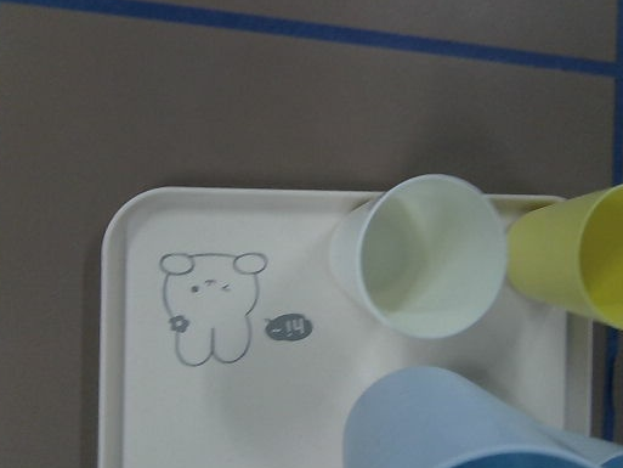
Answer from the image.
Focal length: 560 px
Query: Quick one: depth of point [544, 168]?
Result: 383 mm
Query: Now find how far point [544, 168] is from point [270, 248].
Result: 196 mm
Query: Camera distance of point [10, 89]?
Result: 301 mm
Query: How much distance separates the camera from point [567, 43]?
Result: 388 mm
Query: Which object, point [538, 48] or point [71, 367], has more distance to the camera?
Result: Point [538, 48]
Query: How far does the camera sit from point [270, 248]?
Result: 333 mm
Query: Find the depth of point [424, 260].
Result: 349 mm
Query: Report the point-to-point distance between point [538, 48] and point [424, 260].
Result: 168 mm
